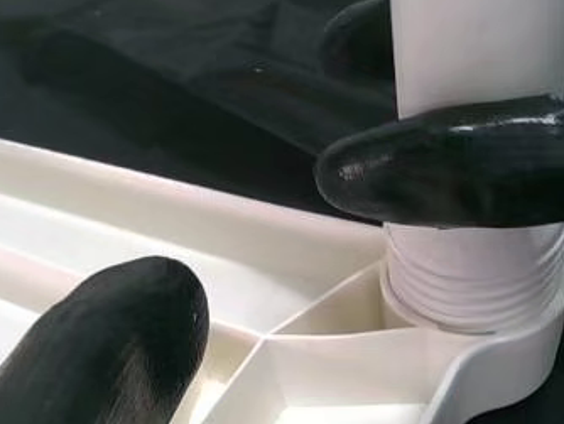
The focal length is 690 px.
depth at pixel 531,154: 5.0 inches.
lens-to-pixel 213,206 distance: 9.9 inches.
pixel 333,195 farther than pixel 492,49 by: 0.9 inches.
pixel 563,259 or pixel 466,24 in front: Pixel 466,24.
pixel 272,272 z-depth: 9.6 inches.
line length pixel 272,272 to pixel 333,195: 3.7 inches.
